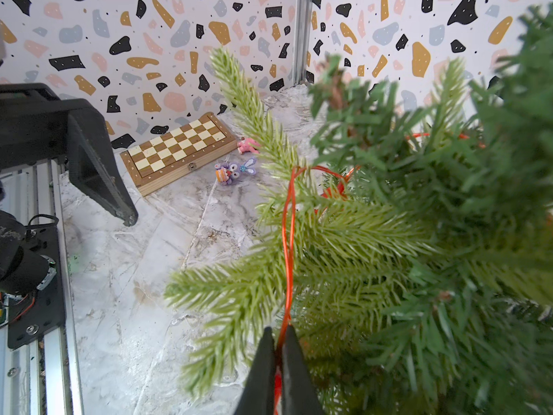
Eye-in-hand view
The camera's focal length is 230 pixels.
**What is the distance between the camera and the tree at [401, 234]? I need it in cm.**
That's 10.1 centimeters.

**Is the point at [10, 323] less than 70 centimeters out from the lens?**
Yes.

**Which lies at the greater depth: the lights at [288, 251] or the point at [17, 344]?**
The point at [17, 344] lies farther out.

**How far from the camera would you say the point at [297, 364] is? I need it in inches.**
Approximately 2.9 inches.

